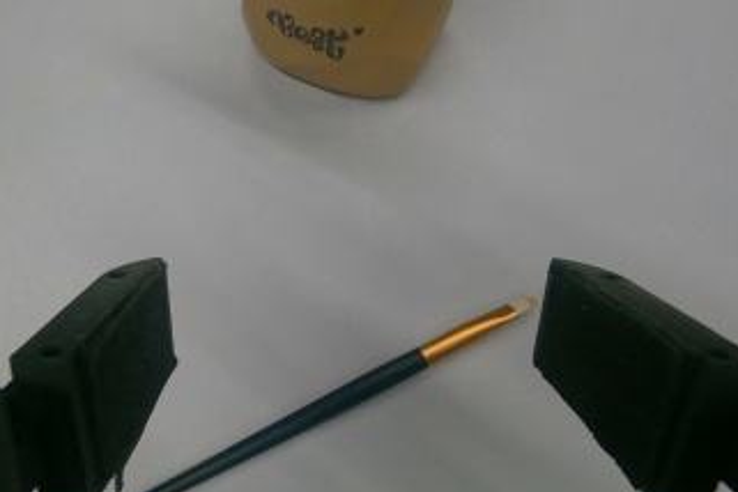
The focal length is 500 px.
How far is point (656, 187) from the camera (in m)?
0.183
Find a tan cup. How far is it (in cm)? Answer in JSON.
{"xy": [352, 44], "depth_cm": 17.3}
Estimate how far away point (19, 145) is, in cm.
21.3
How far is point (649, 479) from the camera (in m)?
0.072
